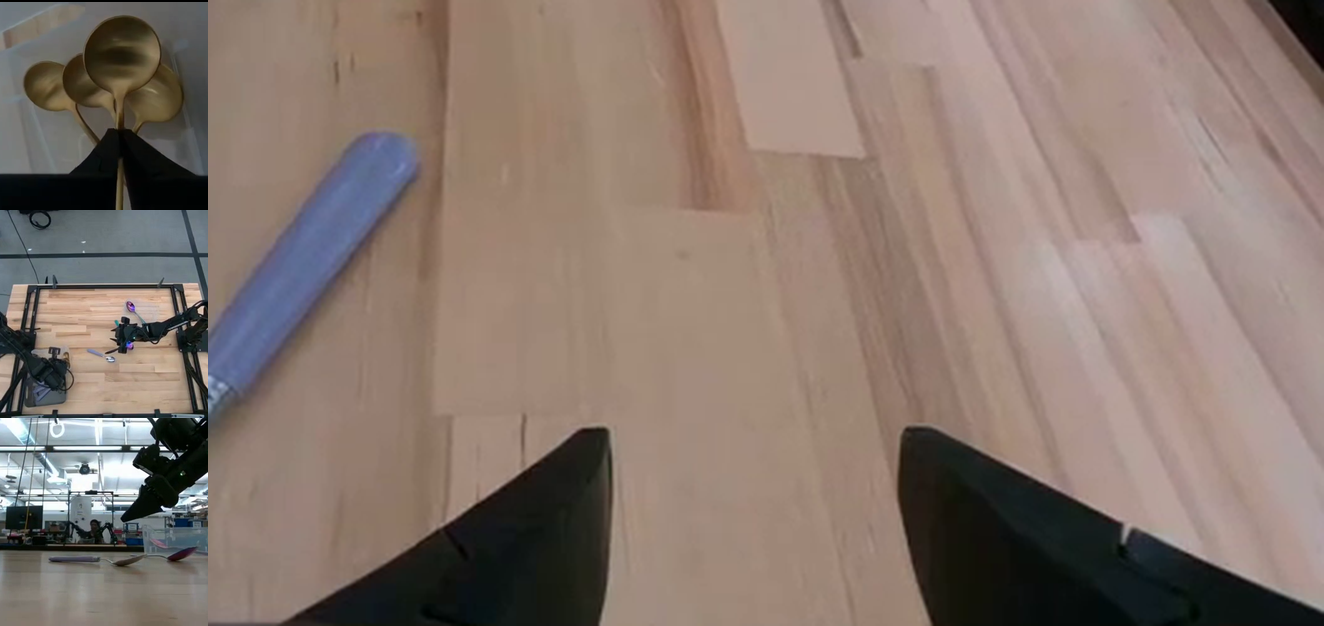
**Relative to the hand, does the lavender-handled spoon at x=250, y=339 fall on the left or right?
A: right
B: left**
B

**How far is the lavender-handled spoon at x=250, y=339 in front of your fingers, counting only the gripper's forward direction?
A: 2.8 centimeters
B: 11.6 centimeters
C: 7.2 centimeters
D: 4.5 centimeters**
C

